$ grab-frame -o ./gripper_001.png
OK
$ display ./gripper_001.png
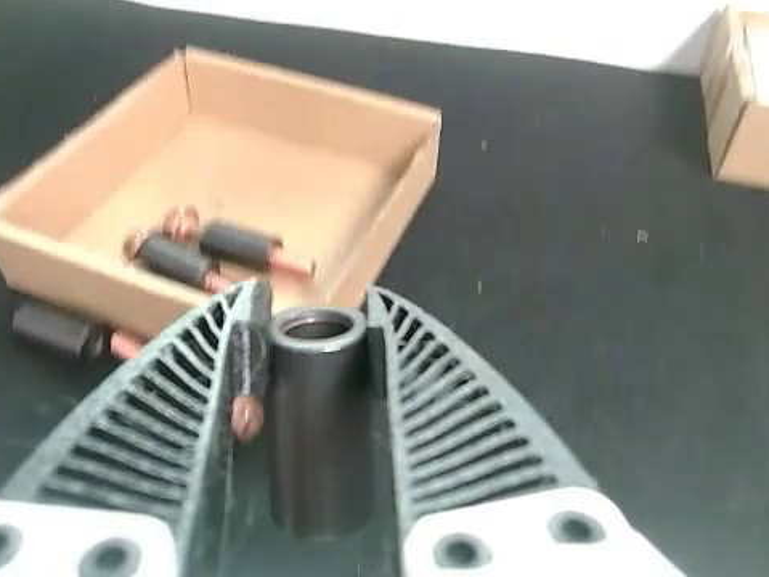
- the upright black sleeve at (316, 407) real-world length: 0.041 m
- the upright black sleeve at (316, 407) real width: 0.018 m
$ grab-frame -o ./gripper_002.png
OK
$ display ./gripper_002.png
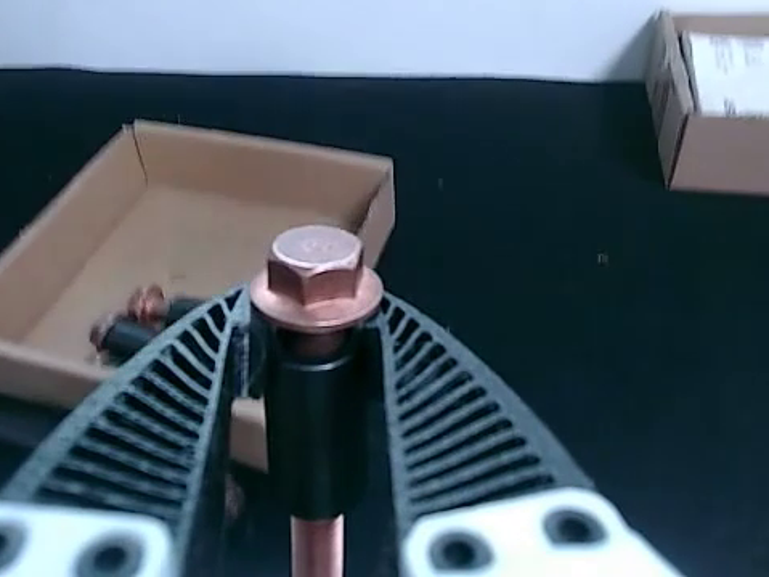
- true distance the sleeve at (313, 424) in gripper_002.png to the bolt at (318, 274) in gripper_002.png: 0.027 m
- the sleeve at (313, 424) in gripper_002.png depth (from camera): 0.125 m
